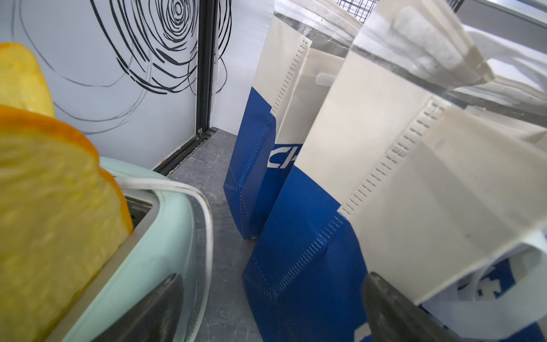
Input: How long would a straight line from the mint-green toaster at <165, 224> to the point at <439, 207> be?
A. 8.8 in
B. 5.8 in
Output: B.
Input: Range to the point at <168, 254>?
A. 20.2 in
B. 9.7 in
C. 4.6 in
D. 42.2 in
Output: C.
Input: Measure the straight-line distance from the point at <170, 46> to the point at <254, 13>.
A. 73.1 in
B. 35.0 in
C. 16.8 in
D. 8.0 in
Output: D.
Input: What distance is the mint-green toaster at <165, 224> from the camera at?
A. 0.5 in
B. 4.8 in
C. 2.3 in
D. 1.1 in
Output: B.
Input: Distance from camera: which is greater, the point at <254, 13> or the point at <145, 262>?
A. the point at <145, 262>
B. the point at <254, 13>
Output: B.
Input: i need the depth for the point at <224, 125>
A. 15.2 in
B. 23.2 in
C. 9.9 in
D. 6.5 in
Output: B.
